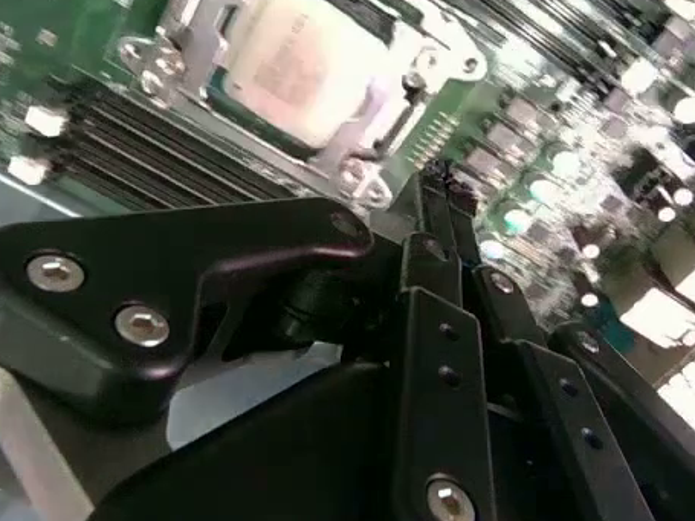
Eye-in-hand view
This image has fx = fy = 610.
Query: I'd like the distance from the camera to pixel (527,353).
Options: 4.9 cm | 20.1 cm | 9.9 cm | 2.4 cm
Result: 9.9 cm
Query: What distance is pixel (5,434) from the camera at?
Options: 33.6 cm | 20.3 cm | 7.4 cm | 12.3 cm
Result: 7.4 cm
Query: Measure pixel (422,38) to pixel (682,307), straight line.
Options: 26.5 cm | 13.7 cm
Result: 13.7 cm
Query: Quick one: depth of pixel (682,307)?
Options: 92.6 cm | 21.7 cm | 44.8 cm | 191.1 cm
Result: 21.7 cm
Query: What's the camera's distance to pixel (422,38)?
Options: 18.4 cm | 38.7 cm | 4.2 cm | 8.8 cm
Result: 18.4 cm
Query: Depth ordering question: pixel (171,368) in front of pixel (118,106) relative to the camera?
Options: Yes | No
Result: Yes
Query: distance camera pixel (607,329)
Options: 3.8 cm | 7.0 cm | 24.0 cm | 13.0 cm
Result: 24.0 cm
